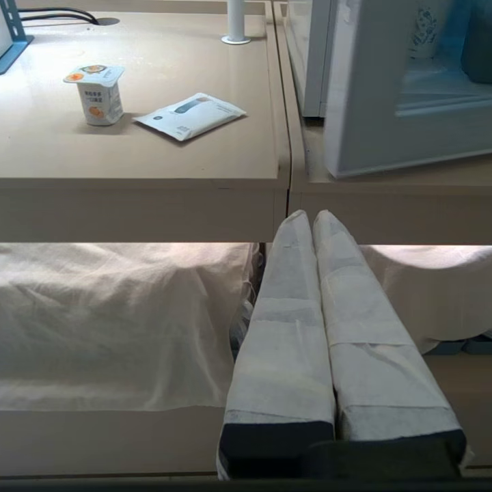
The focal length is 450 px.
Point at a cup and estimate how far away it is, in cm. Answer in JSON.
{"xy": [95, 93], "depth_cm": 55.1}
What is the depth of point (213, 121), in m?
0.586
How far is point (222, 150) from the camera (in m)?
0.543
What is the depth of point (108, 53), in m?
0.786
